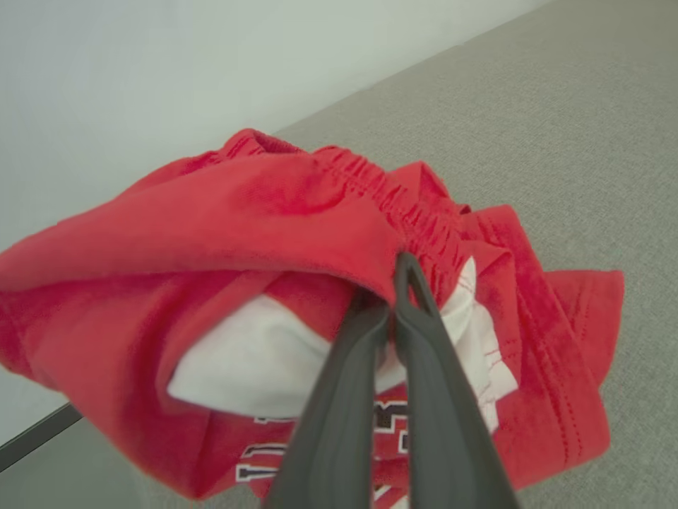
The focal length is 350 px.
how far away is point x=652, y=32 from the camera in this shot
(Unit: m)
0.33 m
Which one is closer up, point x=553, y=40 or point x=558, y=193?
point x=558, y=193
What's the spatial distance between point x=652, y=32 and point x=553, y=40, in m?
0.11 m
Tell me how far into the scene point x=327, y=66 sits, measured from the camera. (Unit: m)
0.44 m
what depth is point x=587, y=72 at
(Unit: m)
0.31 m
